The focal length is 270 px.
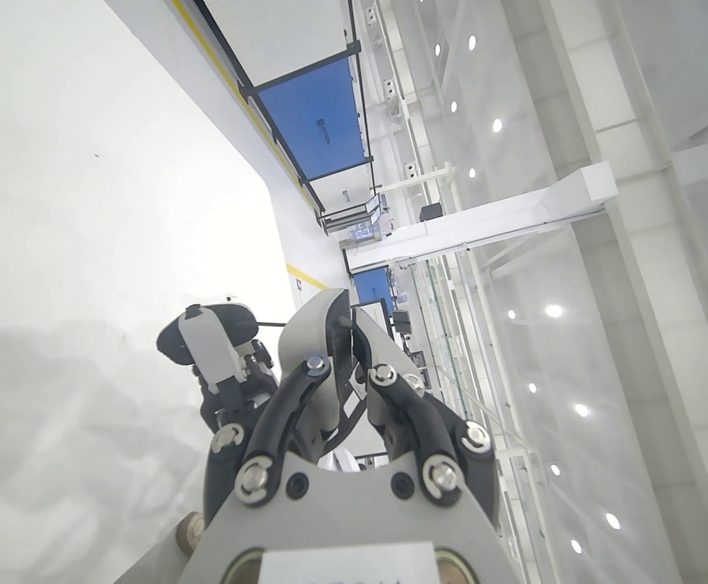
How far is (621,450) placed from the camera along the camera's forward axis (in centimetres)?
285.2

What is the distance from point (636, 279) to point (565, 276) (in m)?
0.91

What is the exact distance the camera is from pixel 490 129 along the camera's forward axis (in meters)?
3.79

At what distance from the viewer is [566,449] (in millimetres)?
3709

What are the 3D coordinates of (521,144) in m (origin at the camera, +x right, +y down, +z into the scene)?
(2.324, -2.236, 3.356)

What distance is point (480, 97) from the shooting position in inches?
150.95

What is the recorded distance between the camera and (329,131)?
2468mm

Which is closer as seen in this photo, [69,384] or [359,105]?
[69,384]

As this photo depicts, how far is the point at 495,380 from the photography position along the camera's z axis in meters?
4.79

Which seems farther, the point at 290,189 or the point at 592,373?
the point at 592,373

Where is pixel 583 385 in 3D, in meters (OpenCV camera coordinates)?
(3.105, 1.007, 3.280)

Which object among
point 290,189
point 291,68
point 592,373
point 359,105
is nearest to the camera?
point 291,68

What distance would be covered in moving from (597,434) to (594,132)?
3561 mm

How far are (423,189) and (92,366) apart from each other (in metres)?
5.16

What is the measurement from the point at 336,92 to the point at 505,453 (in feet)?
19.73

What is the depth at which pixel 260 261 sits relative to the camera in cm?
52.0

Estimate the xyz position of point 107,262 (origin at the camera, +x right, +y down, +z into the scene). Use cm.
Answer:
(-22.5, -4.3, 22.8)

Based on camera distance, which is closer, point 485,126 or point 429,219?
point 429,219

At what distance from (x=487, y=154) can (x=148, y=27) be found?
438.5 centimetres

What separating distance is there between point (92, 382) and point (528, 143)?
15.012ft

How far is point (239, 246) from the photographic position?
0.46 m

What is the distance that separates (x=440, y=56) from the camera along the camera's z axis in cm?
441.2

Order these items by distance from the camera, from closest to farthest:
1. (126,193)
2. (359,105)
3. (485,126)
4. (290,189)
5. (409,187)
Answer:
1. (126,193)
2. (359,105)
3. (290,189)
4. (485,126)
5. (409,187)
